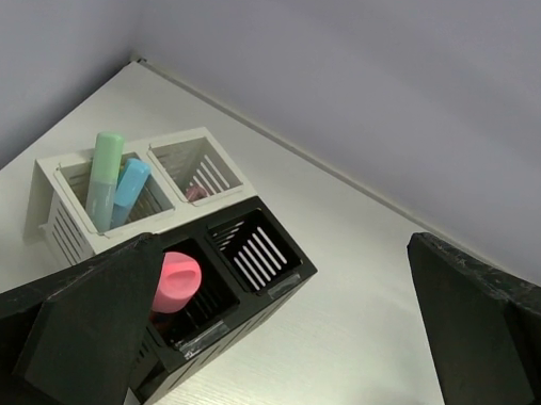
What's the along-axis gap between the gripper tips and the organiser at 196,180, in metres? Round it. 0.25m
Does the green marker at 109,143 lie left or right of the jaws? Left
Would the gripper have to move left or right to meet the organiser at 196,180? Left
Which way is the blue marker at 132,178 from the gripper, left or right? Left
Along the approach vector, what's the offset from the TCP to the green marker at 109,143, in metres? Round it. 0.19m
